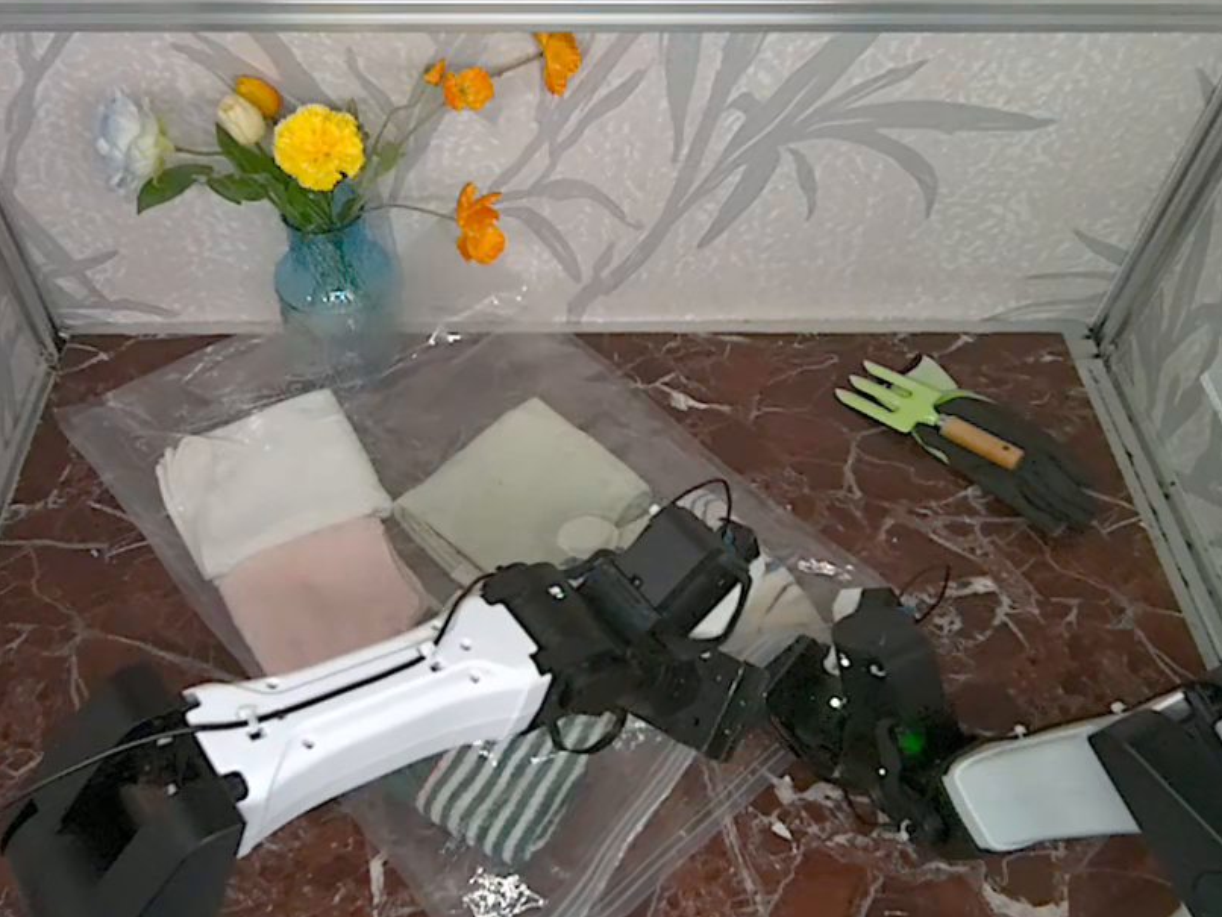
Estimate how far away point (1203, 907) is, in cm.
49.5
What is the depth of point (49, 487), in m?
1.103
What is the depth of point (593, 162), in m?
1.115
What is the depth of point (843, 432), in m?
1.149
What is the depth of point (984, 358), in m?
1.213
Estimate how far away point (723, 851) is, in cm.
87.5
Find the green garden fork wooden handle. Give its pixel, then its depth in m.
(960, 432), 1.117 m
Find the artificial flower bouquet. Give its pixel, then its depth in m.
(313, 162), 0.923 m
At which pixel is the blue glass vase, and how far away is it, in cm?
(328, 284), 112.8 cm
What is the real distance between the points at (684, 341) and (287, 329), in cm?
42.5
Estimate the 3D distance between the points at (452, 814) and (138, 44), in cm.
72.4
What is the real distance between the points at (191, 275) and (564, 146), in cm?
43.4
